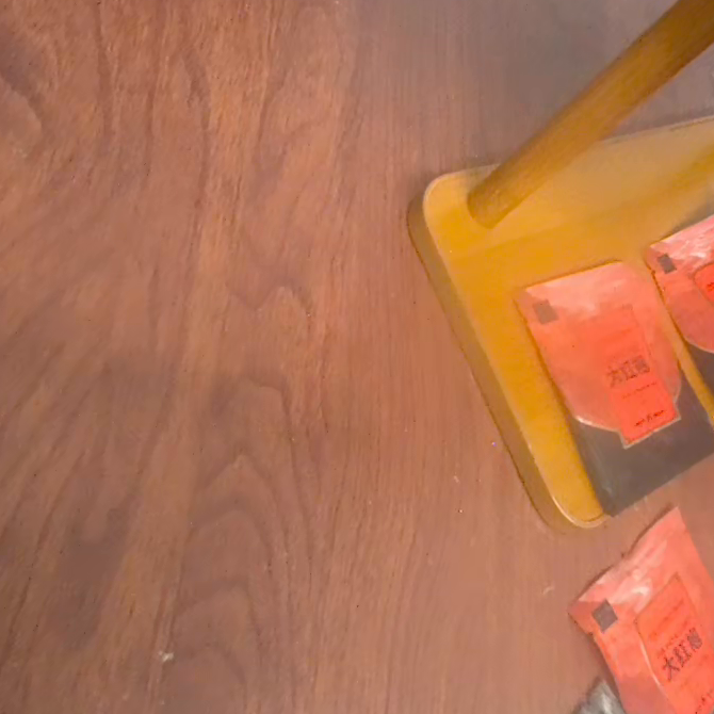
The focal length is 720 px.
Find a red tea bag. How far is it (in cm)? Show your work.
Pixel: (596, 319)
Endpoints: (574, 274), (663, 482)
Span in pixels = sqrt((663 - 574)**2 + (482 - 274)**2) = 226 px
True span ~ 8.8 cm
Depth = focal length * true span / span in pixels = 720 * 8.8 / 226 = 28.0 cm
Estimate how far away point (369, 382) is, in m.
0.24
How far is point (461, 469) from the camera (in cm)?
25.6
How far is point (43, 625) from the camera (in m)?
0.17
